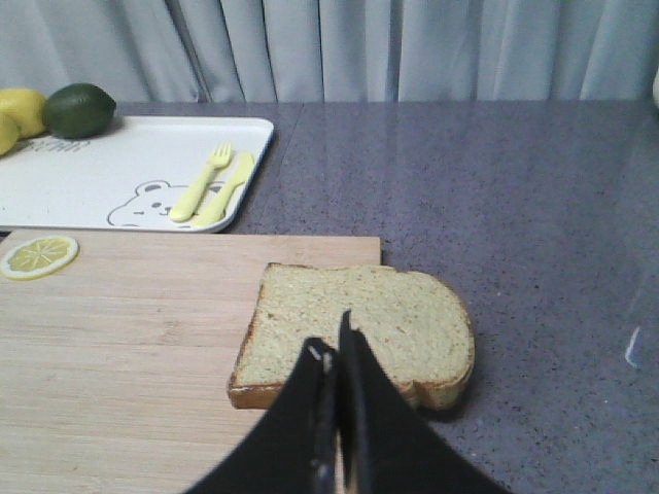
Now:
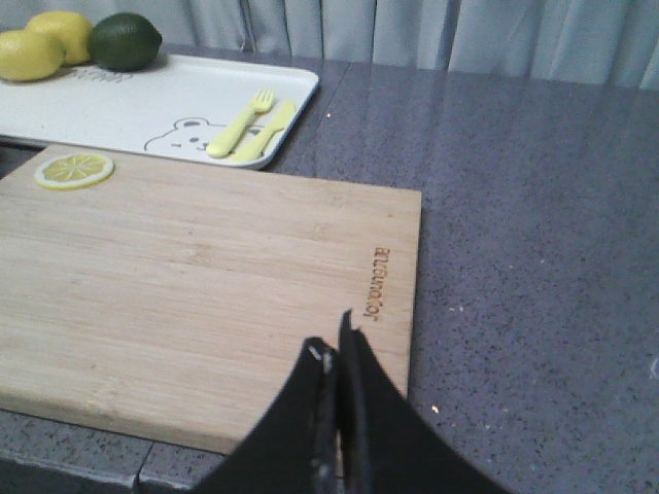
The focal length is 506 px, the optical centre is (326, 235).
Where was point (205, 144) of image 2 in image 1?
[168, 208]
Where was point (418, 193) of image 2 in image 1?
[376, 239]
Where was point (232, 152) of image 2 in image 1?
[195, 214]
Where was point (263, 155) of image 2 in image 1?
[225, 214]
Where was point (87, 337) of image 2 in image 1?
[66, 437]
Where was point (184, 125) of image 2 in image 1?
[145, 189]
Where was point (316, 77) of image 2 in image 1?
[271, 124]
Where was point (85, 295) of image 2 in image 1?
[61, 392]
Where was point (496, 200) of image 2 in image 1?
[452, 234]
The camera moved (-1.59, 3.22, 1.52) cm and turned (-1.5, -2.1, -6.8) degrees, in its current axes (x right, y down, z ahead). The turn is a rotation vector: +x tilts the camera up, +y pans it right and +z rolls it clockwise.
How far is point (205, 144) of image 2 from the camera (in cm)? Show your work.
Match in image 1: (168, 208)
Lens distortion: small
Without the rotation = (168, 208) rotated by (1.5, 2.1, 6.8) degrees = (193, 178)
Parallax in y = 178 - 144 = 34 px
Pixels from centre = 178 - 235 = -57 px
Depth = (focal length × move down - pixels from centre × move ahead) / parallax = (506 × 3.22 - (-57) × 1.52) / 34 = (1629.32 - (-86.64)) / 34 = 1715.96 / 34 = 50.5 cm
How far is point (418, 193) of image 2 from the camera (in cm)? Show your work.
Match in image 1: (376, 239)
Lens distortion: small
Without the rotation = (376, 239) rotated by (1.5, 2.1, 6.8) degrees = (395, 233)
Parallax in y = 233 - 193 = 40 px
Pixels from centre = 233 - 235 = -2 px
Depth = (focal length × move down - pixels from centre × move ahead) / parallax = (506 × 3.22 - (-2) × 1.52) / 40 = (1629.32 - (-3.04)) / 40 = 1632.36 / 40 = 40.8 cm
